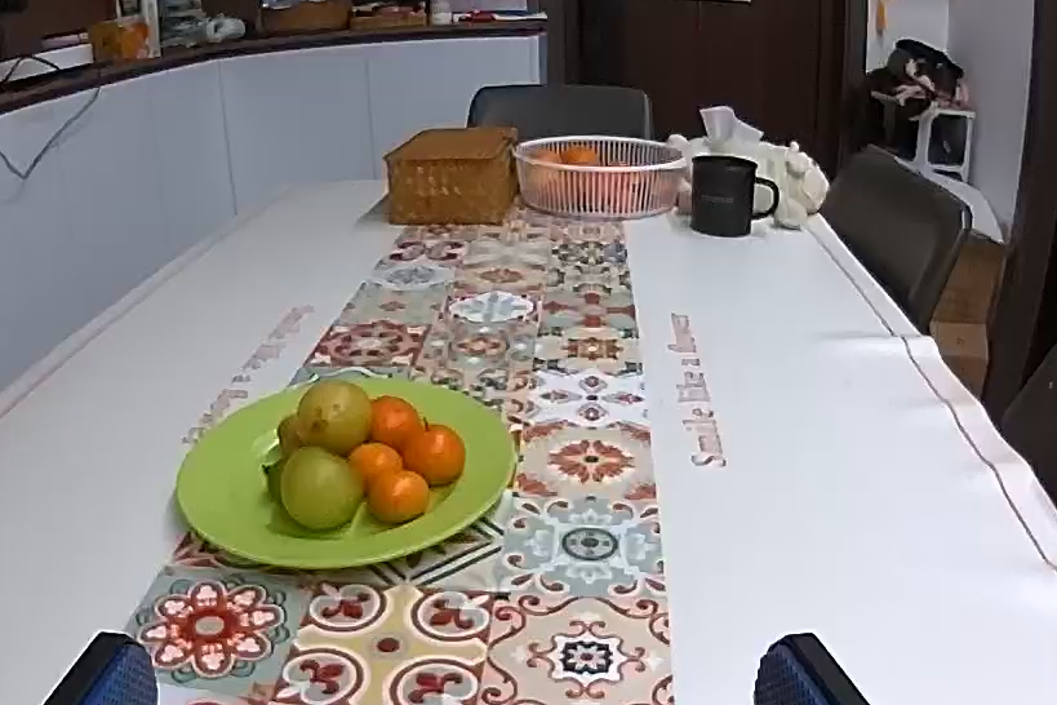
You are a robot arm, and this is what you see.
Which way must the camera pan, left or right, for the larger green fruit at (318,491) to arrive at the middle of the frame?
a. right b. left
b.
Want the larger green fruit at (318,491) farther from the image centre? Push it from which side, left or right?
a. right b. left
a.
